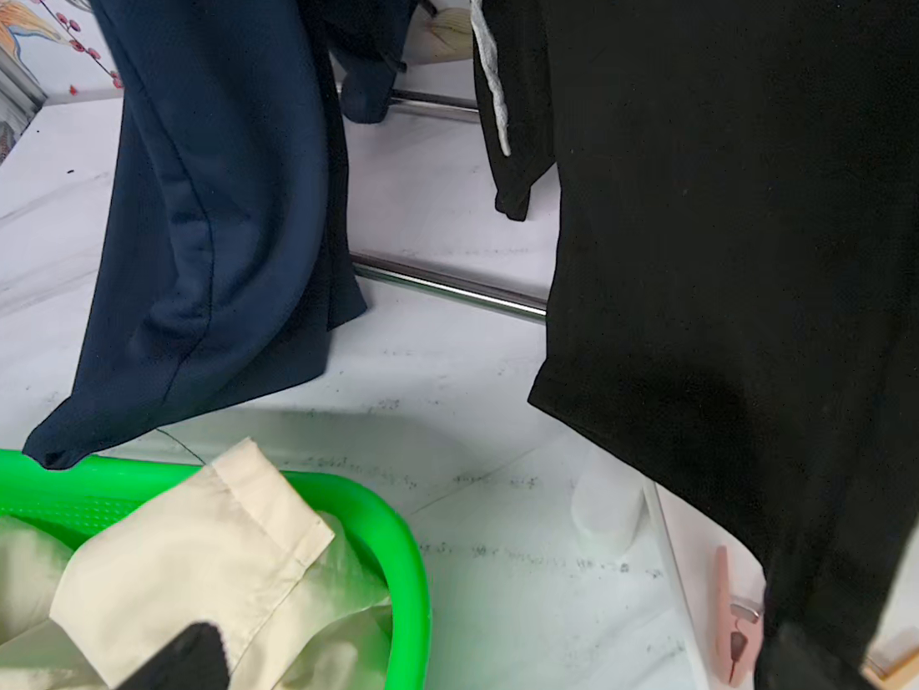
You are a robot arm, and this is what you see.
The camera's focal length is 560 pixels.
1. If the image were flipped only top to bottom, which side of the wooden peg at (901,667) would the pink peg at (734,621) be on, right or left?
left
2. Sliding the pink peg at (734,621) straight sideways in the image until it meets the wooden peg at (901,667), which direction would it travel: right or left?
right
